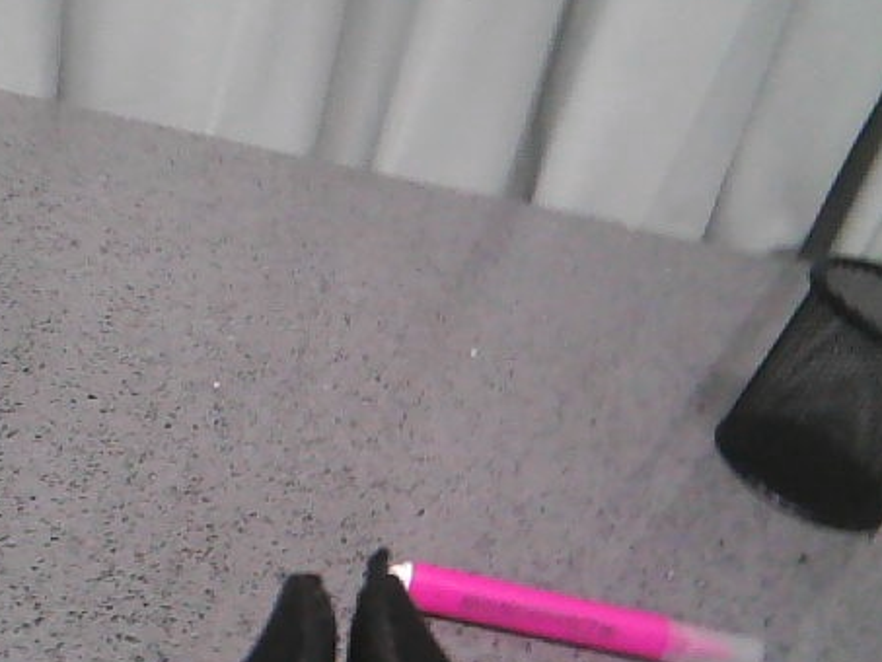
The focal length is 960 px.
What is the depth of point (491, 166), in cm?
63.5
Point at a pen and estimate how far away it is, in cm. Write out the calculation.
Pixel: (573, 624)
Edges: (568, 644), (578, 599)
Apparent span = sqrt((578 - 568)^2 + (644 - 599)^2) = 46 px
True span ≈ 1.6 cm
Distance = focal length * true span / apparent span = 960 * 1.6 / 46 = 33.4 cm
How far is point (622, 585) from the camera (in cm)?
36.3
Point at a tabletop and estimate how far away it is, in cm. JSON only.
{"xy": [36, 390], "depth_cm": 36.3}
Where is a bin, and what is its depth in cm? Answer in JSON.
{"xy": [857, 394], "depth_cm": 39.7}
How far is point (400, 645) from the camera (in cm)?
9.3
